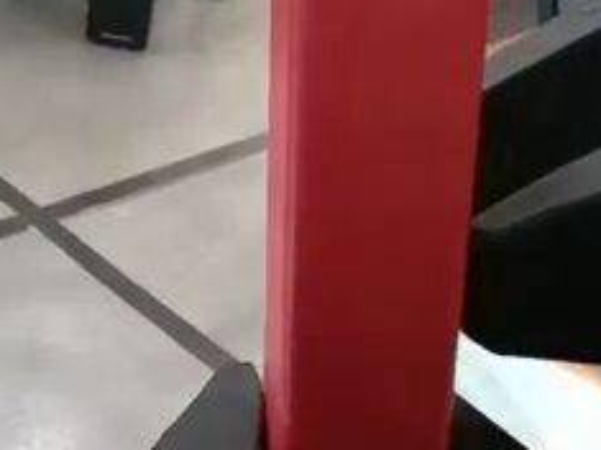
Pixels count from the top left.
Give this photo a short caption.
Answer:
Close-up from a wrist or gripper camera
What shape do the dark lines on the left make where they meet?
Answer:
A cross, like an X
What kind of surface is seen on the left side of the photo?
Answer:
A pale floor with dark lines
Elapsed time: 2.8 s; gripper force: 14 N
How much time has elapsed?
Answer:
The elapsed time is 2.8 s.
closer one? the red bar at [374, 180] / the spot at [11, 95]
Use a full sentence.
Answer:
In the depth comparison of the red bar at [374, 180] and the spot at [11, 95], the closer one is the red bar at [374, 180].
